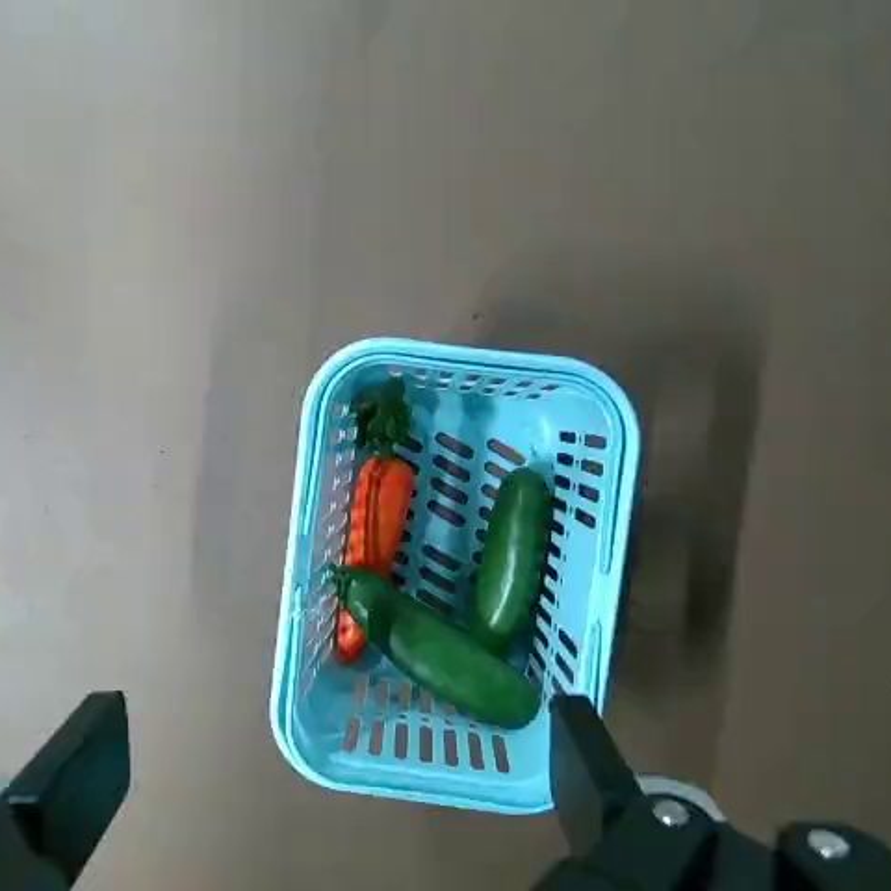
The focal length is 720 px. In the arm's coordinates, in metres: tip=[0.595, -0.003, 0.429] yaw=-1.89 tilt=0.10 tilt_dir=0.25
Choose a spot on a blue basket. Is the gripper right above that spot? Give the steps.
Blue basket: pixel (446, 565)
Going straight down, the gripper lands at: (401, 504)
Error right in the picture ≈ 0.034 m
Error up in the picture ≈ -0.053 m
Picture right, in the arm's axes = (cos(yaw), sin(yaw)) = (cos(-1.89), sin(-1.89)) = (-0.314, -0.949)
Picture up, in the arm's axes = (-sin(yaw), cos(yaw)) = (0.949, -0.314)
Move = error right × picture right + error up × picture up = 0.034 × (-0.314, -0.949) + (-0.053) × (0.949, -0.314) = (-0.061, -0.016) m
Target = tip + move = (0.595, -0.003) + (-0.061, -0.016) = (0.534, -0.019) m
Distance to move = √((-0.061)² + (-0.016)²) = 0.063 m
Lined up (within 0.02 m)? 0.063 ≥ 0.02, so no
